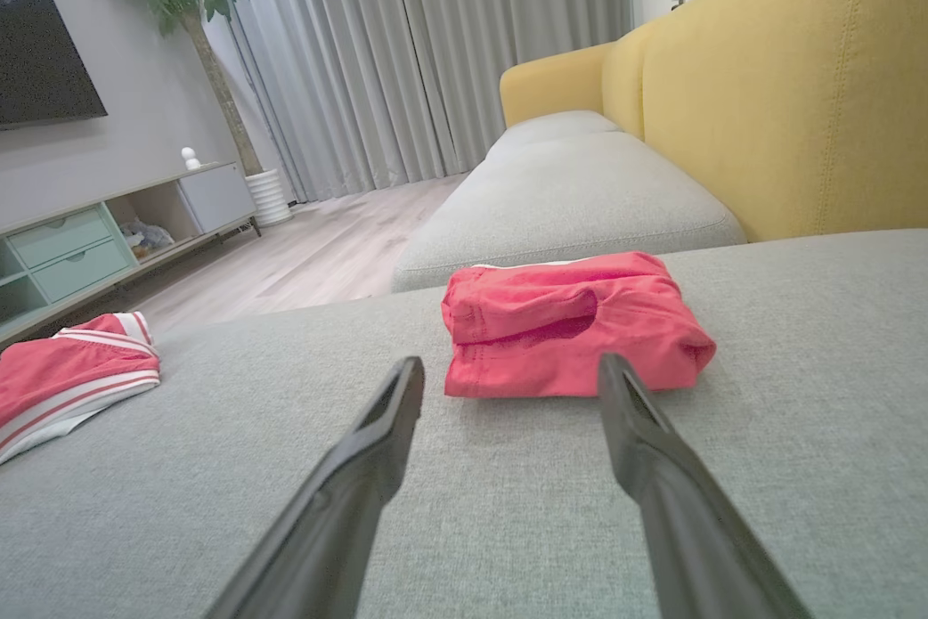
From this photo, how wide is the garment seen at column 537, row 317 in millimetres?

Approximately 129 mm

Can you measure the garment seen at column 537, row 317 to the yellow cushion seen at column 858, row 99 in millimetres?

Approximately 501 mm

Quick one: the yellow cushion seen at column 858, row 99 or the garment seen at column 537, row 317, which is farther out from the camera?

The yellow cushion

